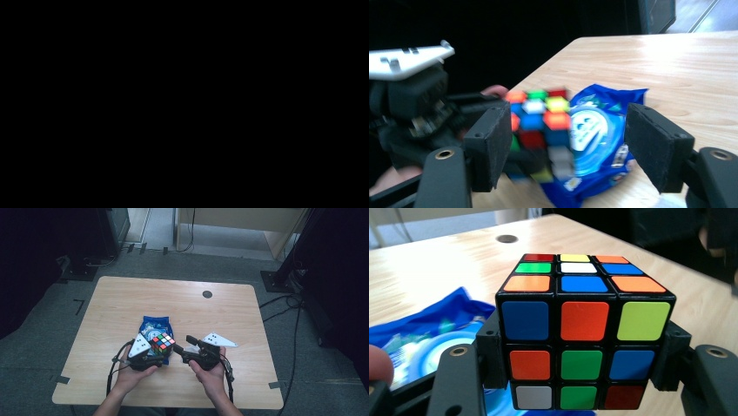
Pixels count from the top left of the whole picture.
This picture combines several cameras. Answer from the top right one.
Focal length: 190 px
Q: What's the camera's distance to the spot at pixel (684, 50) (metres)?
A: It's 0.378 metres away.
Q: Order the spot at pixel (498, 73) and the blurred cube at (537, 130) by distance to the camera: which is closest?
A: It's the blurred cube at (537, 130).
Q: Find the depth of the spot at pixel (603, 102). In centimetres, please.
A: It's 31.6 centimetres away.
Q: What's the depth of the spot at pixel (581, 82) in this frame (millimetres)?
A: Looks like 433 millimetres.
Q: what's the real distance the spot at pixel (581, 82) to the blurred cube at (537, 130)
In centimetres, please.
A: Somewhere around 31.7 centimetres.
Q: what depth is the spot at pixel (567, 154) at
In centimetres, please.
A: 13.8 centimetres, roughly.
